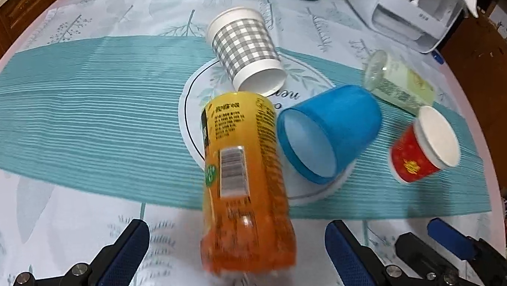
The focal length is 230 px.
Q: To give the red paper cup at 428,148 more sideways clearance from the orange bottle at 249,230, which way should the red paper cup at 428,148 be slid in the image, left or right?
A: Right
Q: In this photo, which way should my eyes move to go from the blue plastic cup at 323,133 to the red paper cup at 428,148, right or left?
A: Right
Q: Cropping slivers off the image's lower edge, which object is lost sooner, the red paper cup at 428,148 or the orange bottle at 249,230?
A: The orange bottle
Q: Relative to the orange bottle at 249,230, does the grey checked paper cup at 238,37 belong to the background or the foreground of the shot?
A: The background
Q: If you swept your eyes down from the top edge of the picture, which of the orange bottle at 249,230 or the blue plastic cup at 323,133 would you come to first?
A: The blue plastic cup
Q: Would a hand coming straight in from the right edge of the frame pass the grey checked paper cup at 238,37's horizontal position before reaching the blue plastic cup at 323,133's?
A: No
